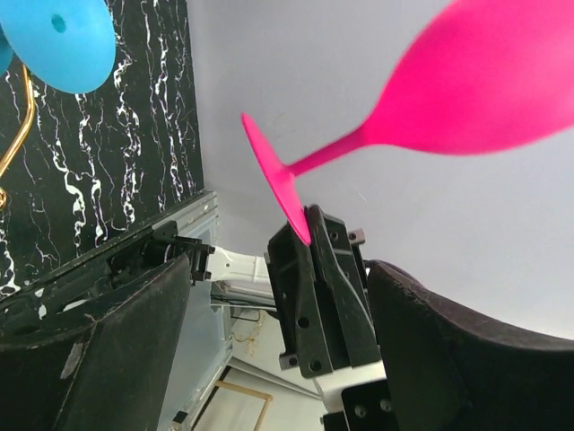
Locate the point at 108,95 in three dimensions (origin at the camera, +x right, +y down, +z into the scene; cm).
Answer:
(-28.2, -20.1, 57.2)

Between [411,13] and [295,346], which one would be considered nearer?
[295,346]

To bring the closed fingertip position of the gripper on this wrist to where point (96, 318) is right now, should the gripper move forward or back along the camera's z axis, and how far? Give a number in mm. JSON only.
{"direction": "back", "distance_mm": 69}

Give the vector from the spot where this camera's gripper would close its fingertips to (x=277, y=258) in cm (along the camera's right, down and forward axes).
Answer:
(0.0, 1.0, 10.7)

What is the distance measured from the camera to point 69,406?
6.7 centimetres

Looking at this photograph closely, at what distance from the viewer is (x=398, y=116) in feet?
0.529

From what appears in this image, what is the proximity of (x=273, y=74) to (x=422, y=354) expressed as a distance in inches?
30.71

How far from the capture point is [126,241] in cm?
64.1

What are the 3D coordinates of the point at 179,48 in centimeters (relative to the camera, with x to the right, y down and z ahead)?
(-21.5, -36.0, 74.3)

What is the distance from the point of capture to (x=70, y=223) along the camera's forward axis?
0.526 m

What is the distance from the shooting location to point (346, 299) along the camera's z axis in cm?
22.2

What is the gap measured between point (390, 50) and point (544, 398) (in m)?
0.756

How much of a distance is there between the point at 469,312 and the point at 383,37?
73.1 cm

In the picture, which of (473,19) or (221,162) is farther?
(221,162)

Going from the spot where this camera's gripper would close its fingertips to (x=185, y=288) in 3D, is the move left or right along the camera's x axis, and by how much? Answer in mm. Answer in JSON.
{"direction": "left", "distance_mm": 36}

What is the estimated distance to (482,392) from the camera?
0.062m

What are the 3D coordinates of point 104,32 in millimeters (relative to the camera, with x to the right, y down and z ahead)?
(-114, -120, 224)

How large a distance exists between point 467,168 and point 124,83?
2.234ft

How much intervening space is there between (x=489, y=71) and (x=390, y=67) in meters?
0.630

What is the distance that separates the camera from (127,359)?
0.090 meters

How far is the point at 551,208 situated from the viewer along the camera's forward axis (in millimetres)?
696

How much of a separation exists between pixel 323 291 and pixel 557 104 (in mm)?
149

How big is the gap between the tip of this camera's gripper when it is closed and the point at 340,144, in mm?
69

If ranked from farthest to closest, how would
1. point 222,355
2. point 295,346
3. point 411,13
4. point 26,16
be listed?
point 222,355
point 411,13
point 295,346
point 26,16

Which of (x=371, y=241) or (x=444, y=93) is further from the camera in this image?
(x=371, y=241)

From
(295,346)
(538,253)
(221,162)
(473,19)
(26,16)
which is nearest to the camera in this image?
(473,19)

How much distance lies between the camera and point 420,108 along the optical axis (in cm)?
15.5
